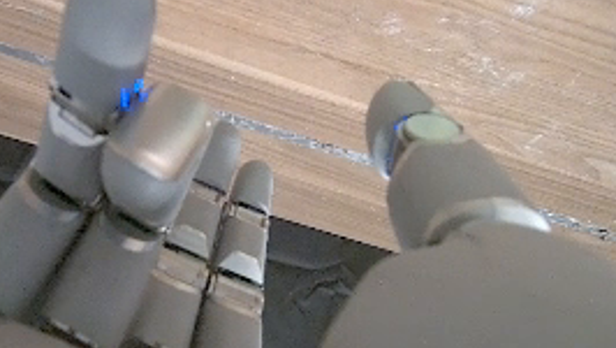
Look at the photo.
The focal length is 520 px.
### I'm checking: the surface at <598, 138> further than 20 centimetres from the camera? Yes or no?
yes

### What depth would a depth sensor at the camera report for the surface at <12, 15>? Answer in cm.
30.3 centimetres

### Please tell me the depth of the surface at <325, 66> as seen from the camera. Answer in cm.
30.5 centimetres

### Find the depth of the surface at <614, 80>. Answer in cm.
28.0 centimetres

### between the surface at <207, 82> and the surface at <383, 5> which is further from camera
the surface at <207, 82>

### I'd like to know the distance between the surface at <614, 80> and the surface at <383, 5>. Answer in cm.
11.3 centimetres

